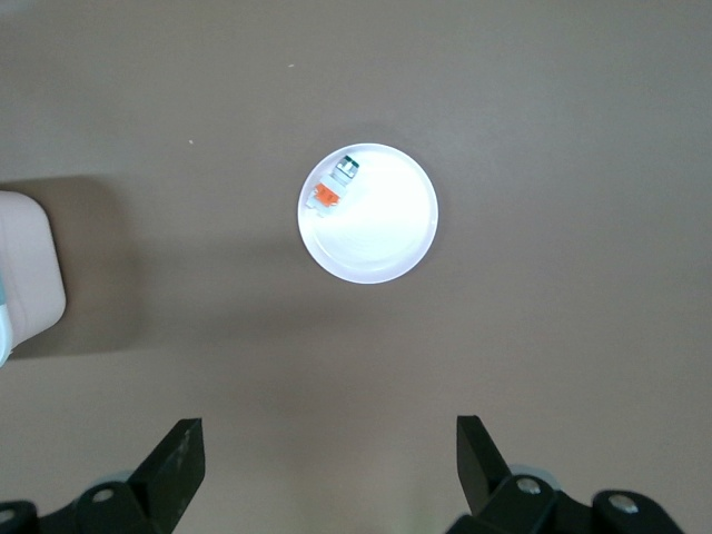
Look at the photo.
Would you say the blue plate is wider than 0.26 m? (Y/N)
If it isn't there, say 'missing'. missing
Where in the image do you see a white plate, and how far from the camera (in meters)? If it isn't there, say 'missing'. (384, 240), 0.585 m
